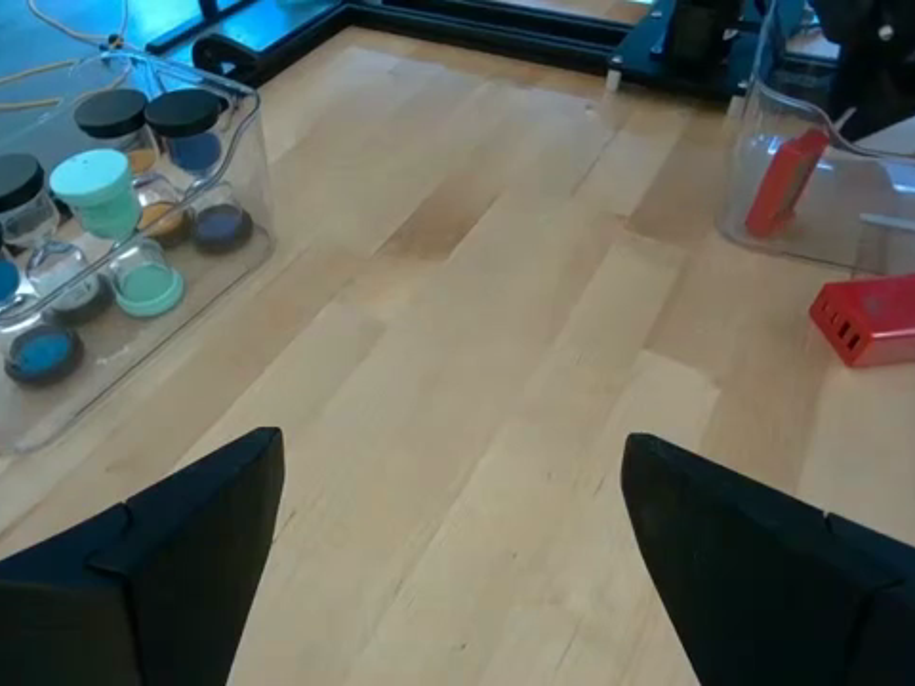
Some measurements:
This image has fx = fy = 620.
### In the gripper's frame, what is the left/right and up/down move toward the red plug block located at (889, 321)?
right: 25.9 cm, down: 4.3 cm

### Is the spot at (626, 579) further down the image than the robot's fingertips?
yes

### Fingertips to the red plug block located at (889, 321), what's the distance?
~34.3 cm

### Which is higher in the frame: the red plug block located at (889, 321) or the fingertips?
the red plug block located at (889, 321)

